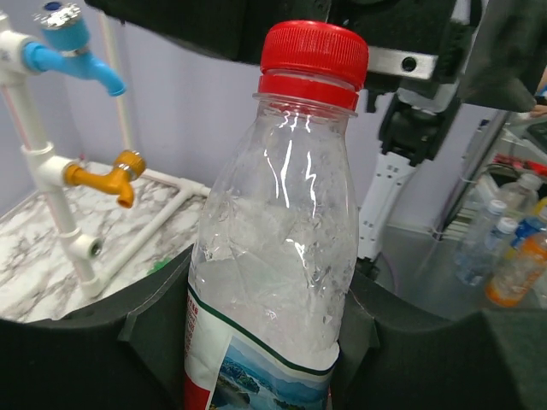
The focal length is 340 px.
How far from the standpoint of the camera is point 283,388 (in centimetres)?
8.9

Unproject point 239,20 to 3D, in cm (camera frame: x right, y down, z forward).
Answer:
(-1.6, -8.3, 14.7)

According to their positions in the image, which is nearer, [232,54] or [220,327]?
[220,327]

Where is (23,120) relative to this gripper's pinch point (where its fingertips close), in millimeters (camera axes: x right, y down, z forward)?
(-291, -124, 241)

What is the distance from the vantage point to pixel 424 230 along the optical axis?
2.998 ft

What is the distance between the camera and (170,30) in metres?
0.113

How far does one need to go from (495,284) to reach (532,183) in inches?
9.52

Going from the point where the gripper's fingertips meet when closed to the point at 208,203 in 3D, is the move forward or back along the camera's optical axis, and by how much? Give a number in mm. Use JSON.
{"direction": "back", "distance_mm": 43}

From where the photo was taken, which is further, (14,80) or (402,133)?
(402,133)

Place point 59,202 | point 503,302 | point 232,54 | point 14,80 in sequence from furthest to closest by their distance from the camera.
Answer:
point 503,302 → point 59,202 → point 14,80 → point 232,54

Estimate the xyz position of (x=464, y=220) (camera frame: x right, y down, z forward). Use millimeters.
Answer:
(542, 33, 958)

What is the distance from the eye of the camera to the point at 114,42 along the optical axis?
0.783 meters

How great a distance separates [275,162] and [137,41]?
84.3 cm

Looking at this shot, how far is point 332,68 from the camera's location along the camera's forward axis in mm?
90

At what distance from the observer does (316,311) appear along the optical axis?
0.295ft

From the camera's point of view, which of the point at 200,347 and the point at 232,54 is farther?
the point at 232,54

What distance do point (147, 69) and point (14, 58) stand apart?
518 mm

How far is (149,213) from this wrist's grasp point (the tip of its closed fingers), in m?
0.746

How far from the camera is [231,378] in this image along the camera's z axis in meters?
0.093

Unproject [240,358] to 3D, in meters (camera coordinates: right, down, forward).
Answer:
(-0.010, 0.041, 0.091)

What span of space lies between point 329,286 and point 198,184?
0.848 metres

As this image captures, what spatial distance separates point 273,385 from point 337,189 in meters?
0.057

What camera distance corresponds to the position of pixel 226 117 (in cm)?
84.8

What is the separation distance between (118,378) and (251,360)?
0.035 metres

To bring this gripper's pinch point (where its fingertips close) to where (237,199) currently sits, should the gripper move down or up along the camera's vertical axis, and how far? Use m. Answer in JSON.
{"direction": "up", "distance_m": 0.022}

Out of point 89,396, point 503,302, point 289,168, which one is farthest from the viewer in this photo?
point 503,302

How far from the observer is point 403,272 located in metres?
0.785
